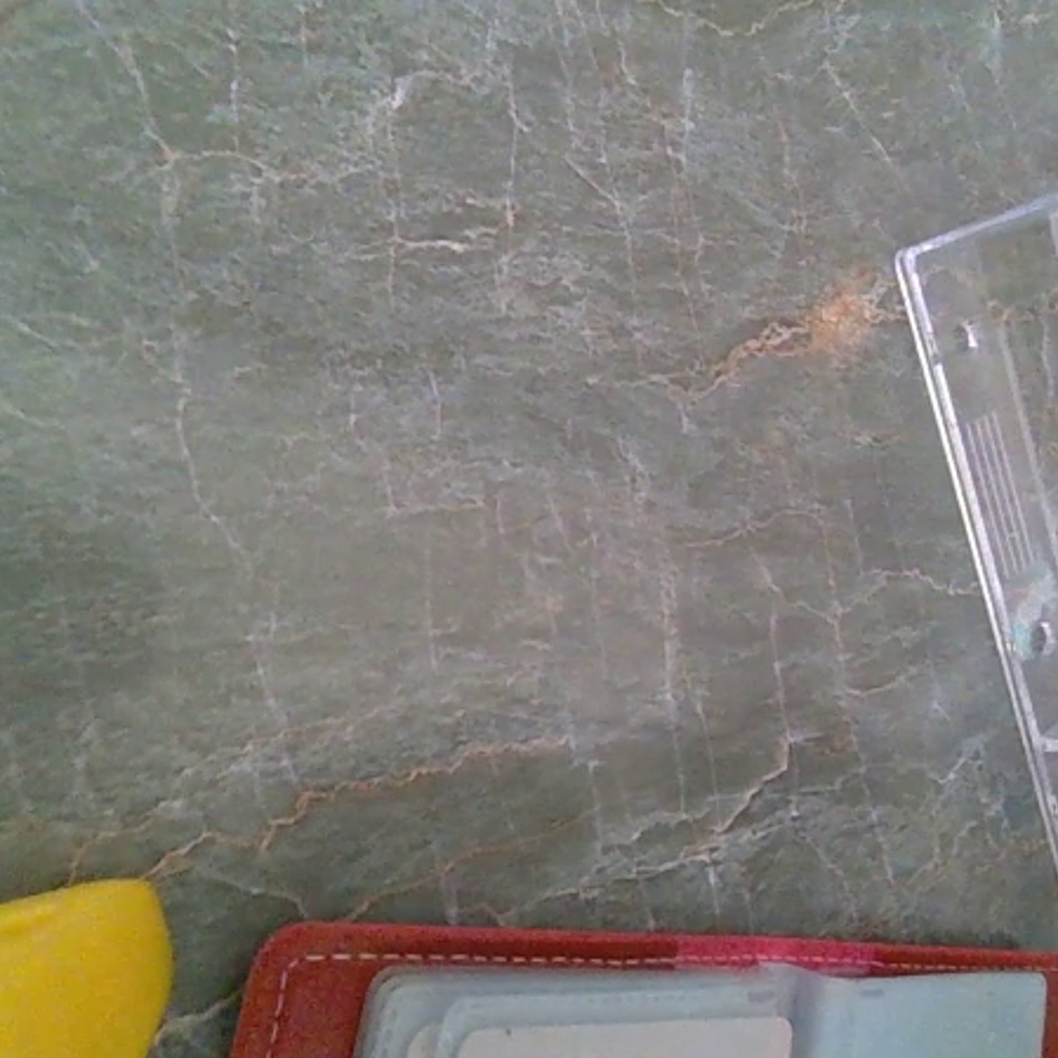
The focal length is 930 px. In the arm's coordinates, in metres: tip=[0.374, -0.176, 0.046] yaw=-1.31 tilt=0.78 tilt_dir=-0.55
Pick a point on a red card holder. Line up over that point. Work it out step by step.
Red card holder: pixel (316, 969)
Going straight down, the gripper lands at: (475, 839)
Offset right in the image ≈ -0.022 m
Offset up in the image ≈ -0.012 m
Image right, in the arm's axes = (cos(yaw), sin(yaw)) = (cos(-1.31), sin(-1.31)) = (0.258, -0.966)
Image up, in the arm's axes = (-sin(yaw), cos(yaw)) = (0.966, 0.258)
Move = offset right × image right + offset up × image up = -0.022 × (0.258, -0.966) + (-0.012) × (0.966, 0.258) = (-0.017, 0.018) m
Goal = tip + move = (0.374, -0.176) + (-0.017, 0.018) = (0.357, -0.158) m
Length of the move = √((-0.017)² + 0.018²) = 0.025 m
Lined up before moving (within 0.02 m)? 0.025 ≥ 0.02, so no
